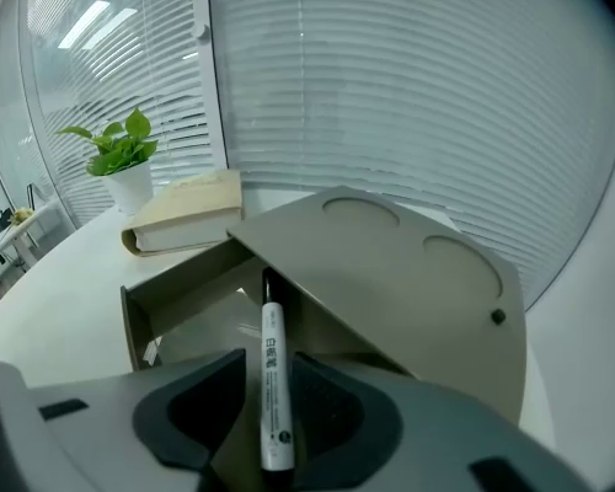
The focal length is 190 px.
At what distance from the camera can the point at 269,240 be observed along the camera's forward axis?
0.15m

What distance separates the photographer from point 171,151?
36.4cm

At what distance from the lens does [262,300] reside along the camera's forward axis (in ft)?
0.46

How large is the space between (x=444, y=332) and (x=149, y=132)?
523mm

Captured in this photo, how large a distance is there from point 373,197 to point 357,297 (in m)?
0.17

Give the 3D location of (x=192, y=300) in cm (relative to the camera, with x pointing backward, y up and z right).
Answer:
(-14.2, -4.9, -10.3)

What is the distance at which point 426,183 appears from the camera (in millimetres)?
358

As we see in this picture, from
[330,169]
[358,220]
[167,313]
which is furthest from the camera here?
[330,169]

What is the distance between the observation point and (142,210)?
19.9 cm

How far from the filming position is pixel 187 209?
0.634 ft

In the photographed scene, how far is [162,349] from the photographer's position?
10.2cm

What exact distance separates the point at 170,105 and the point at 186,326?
0.48 metres

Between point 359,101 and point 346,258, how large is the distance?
32.0 centimetres

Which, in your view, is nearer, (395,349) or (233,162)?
(395,349)

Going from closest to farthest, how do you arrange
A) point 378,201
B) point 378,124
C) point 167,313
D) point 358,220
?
point 167,313 → point 358,220 → point 378,201 → point 378,124

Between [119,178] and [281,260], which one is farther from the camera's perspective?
[119,178]

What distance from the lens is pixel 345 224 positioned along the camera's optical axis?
173mm

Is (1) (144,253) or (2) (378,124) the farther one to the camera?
(2) (378,124)

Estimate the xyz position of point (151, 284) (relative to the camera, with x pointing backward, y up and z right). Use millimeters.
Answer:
(-117, -30, -125)

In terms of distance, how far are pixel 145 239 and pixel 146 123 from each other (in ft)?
0.91

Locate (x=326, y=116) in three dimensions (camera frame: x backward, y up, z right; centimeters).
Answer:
(-31.4, 24.0, 4.1)

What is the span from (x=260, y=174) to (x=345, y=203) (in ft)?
0.83

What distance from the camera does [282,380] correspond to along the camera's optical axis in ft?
0.30
